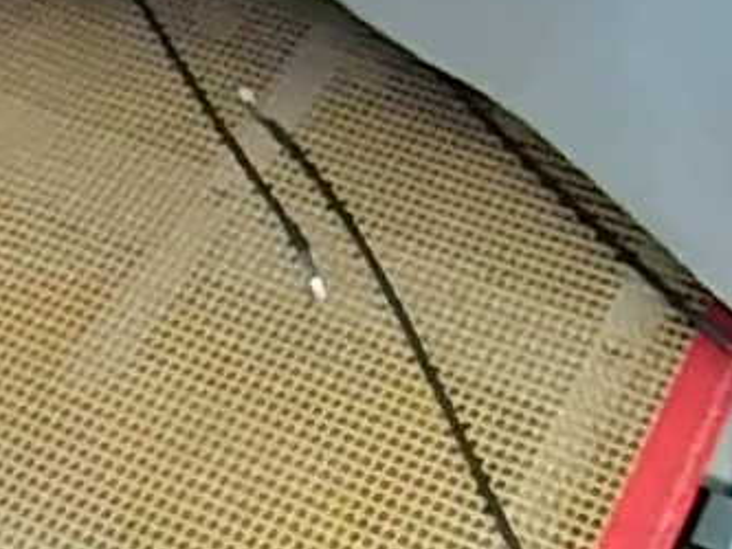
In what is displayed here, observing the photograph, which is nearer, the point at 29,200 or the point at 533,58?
the point at 533,58

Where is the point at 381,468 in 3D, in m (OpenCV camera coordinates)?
(0.005, 0.066, 0.482)

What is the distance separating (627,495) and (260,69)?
0.24 metres

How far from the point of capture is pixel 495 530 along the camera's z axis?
1.517 ft

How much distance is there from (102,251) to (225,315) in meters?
0.06

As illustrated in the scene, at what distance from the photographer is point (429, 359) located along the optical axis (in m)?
0.51

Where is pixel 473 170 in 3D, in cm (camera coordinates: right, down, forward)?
(4.1, -3.9, 55.0)

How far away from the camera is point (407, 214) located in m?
0.54

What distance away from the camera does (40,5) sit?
620 millimetres

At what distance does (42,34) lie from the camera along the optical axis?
61.2 centimetres

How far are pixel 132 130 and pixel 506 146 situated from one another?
0.15 m

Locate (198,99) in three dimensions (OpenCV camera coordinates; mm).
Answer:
(-67, -69, 586)

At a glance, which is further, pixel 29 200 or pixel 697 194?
pixel 29 200

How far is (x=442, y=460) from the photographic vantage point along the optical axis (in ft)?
1.58

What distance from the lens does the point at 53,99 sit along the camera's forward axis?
0.59 metres

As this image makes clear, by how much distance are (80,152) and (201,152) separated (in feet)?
0.16

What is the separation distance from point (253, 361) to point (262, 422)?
2.4 cm

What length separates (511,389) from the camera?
495mm

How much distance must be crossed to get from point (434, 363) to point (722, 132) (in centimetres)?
13.4

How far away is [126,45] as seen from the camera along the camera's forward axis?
603mm
